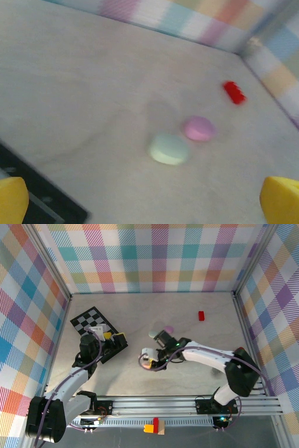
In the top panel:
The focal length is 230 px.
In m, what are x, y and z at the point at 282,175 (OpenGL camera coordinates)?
(0.274, -0.132, -0.489)

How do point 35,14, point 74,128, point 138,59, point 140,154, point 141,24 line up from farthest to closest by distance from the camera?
point 141,24 > point 138,59 > point 35,14 > point 140,154 > point 74,128

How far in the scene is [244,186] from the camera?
405 millimetres

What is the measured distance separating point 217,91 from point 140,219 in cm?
40.0

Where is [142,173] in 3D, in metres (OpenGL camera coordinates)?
(-0.010, -0.081, -0.311)

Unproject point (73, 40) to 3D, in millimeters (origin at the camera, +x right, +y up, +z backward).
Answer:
(-137, 128, -408)

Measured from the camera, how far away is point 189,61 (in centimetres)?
60.6

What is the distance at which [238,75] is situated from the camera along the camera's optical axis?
0.728m

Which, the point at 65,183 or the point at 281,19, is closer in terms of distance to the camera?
the point at 65,183

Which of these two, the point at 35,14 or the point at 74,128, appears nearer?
the point at 74,128

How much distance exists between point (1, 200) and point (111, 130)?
25.1 cm

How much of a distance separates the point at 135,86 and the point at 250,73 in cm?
53.3

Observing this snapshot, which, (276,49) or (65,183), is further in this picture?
(276,49)

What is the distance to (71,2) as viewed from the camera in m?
0.487

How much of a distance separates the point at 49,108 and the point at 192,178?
0.747ft

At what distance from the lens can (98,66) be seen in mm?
399

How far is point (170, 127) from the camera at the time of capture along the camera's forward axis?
398 mm

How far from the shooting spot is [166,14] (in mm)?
616

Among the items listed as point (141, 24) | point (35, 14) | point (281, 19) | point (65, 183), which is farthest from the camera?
point (281, 19)

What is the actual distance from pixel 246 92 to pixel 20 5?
23.40 inches

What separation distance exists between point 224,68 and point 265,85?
245 millimetres

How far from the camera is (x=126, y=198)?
276 millimetres

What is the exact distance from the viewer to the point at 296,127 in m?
0.701
